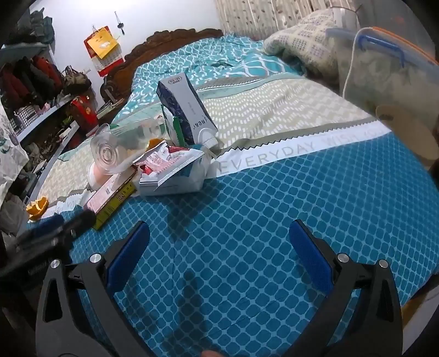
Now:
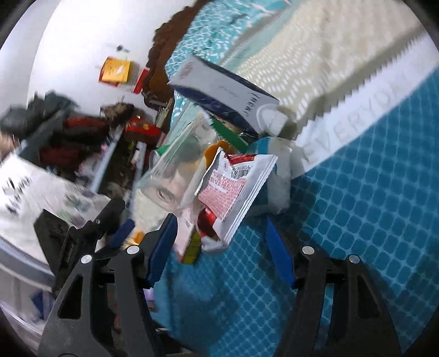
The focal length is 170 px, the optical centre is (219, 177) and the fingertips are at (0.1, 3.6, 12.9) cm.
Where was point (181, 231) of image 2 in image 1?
[99, 197]
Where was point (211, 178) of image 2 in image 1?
[149, 156]
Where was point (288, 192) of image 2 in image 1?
[201, 183]
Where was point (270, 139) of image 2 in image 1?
[202, 145]
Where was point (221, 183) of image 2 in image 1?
[156, 161]
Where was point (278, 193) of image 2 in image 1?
[195, 176]
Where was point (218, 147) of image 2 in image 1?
[163, 140]
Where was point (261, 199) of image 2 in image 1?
[185, 172]
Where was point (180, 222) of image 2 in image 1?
[100, 190]
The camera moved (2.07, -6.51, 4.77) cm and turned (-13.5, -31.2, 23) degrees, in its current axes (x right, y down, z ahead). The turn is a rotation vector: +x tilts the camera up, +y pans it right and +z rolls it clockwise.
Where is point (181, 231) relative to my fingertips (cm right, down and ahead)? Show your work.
Match in image 1: (99, 197)
Lens distortion: too large to triangulate
Depth by eye ≈ 24.4 cm
Right of the camera ≈ -5.7 cm
Down from the camera ≈ 8.3 cm
From the fingertips = (right, down, depth) − fingertips = (-5.7, 8.3, 24.4) − (0.1, 3.6, 12.9) = (-5.8, 4.7, 11.5) cm
Between the fingers? no
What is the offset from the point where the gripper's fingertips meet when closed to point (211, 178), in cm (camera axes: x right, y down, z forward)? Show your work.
Match in image 1: (149, 156)
Lens distortion: small
With the camera's turn undone = (149, 156) rotated by (13.5, 31.2, -23) degrees = (232, 127)
Parallax in y = 127 − 178 = -51 px
Pixels from centre = 127 − 177 = -50 px
Depth = (focal length × move down − pixels from centre × move ahead) / parallax = (170 × (-6.51) − (-50) × 4.77) / (-51) = (-1106.7 − (-238.5)) / (-51) = -868.2 / (-51) = 17.0 cm
Right of the camera = (x − centre x) × depth / focal length = (211 − 219) × 17.0 / 170 = -0.8 cm
Down from the camera = (y − centre y) × depth / focal length = (178 − 177) × 17.0 / 170 = 0.1 cm
From the fingertips = (right, down, depth) − fingertips = (-0.8, 0.1, 17.0) − (0.1, 3.6, 12.9) = (-0.9, -3.5, 4.1) cm
Between the fingers? no
